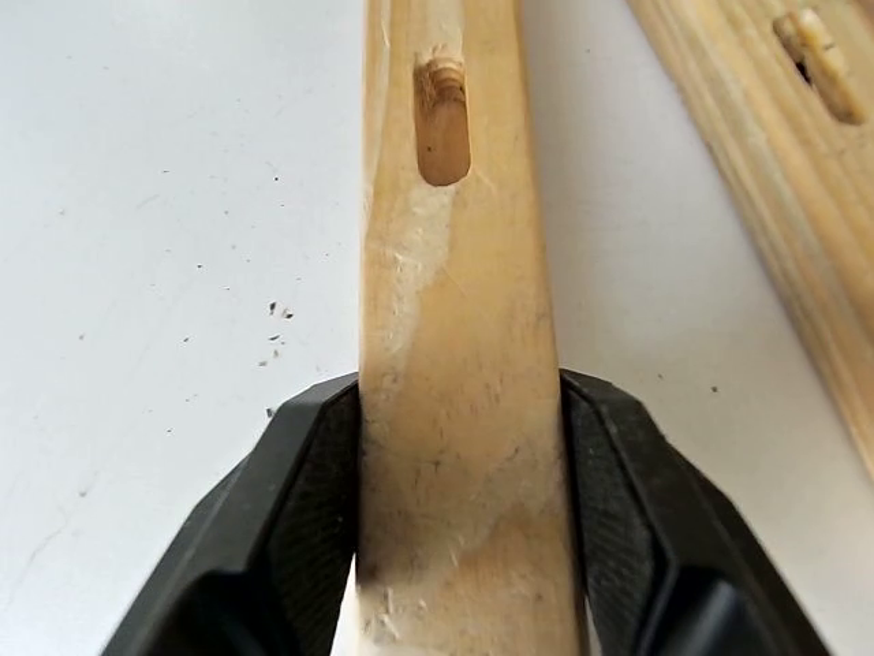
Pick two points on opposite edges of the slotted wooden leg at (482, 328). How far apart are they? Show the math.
Physical size ≈ 3.9 cm
Endpoints: (361, 328), (552, 328)
Size in the image = 552 − 361 = 191 px
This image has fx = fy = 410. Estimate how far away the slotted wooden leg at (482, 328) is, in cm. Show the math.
Distance from the camera = focal length × physical size ÷ size in the image = 410 × 3.9 ÷ 191 = 8.4 cm
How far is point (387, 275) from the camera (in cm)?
8.6
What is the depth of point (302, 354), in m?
0.10
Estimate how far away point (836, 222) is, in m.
0.10
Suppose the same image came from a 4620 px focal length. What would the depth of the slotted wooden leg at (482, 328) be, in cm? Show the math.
Distance from the camera = focal length × physical size ÷ size in the image = 4620 × 3.9 ÷ 191 = 94.3 cm
